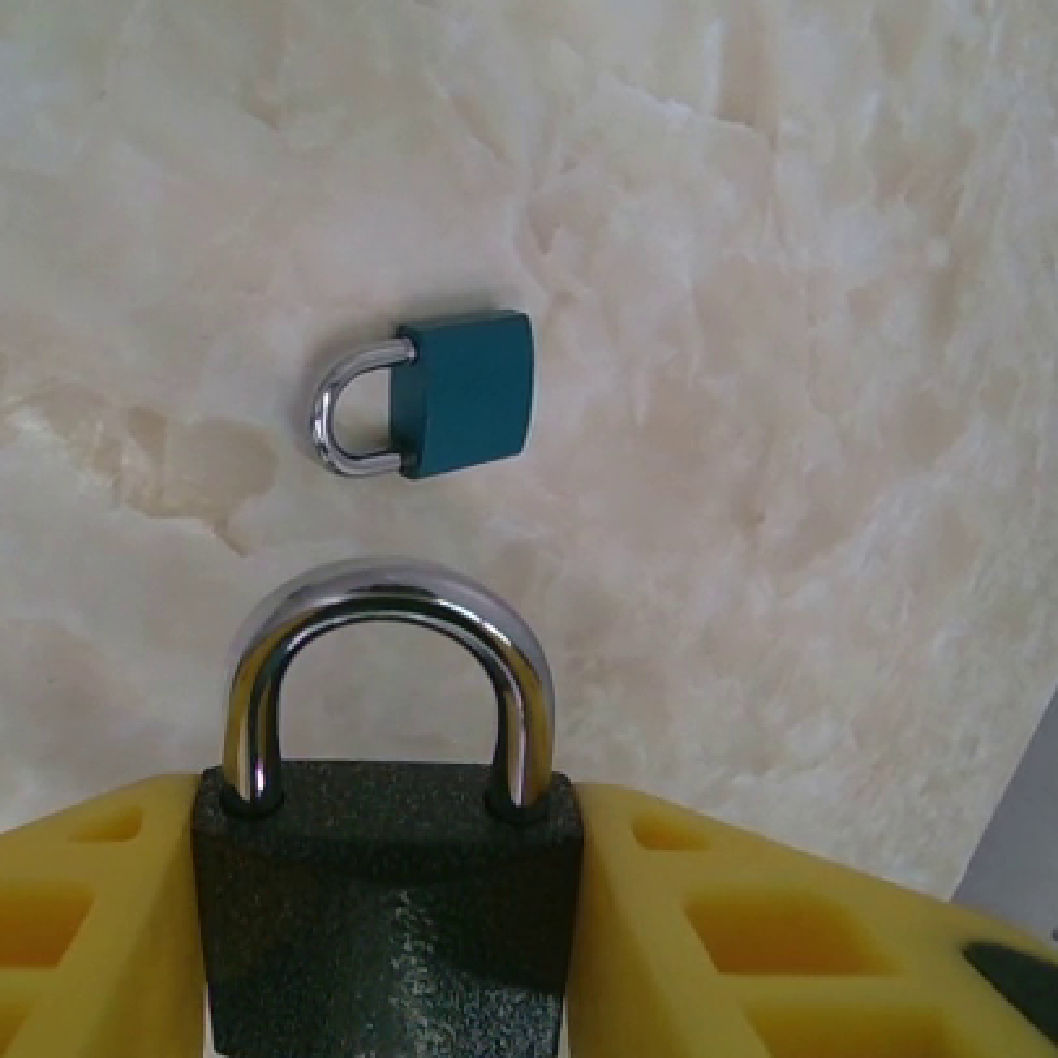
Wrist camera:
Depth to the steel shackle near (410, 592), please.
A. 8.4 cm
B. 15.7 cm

A.

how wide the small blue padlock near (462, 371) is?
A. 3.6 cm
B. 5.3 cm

A.

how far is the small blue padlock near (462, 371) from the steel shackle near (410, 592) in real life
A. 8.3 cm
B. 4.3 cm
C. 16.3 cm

C.

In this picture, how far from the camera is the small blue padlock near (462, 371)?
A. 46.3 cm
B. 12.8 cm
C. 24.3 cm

C.

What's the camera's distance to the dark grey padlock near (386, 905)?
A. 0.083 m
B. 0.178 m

A.

